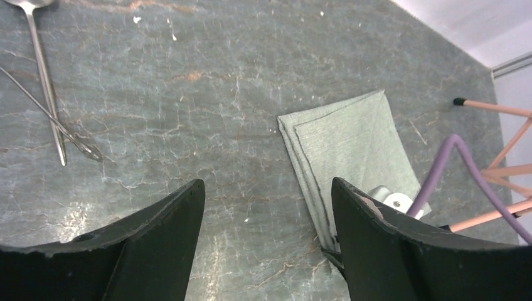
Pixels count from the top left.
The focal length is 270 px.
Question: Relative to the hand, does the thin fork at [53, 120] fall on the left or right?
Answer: Left.

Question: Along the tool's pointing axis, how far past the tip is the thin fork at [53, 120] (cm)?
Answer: Approx. 11.5 cm.

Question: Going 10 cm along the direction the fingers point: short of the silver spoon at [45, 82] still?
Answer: Yes.

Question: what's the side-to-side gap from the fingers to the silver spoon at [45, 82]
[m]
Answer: 0.229 m to the left.

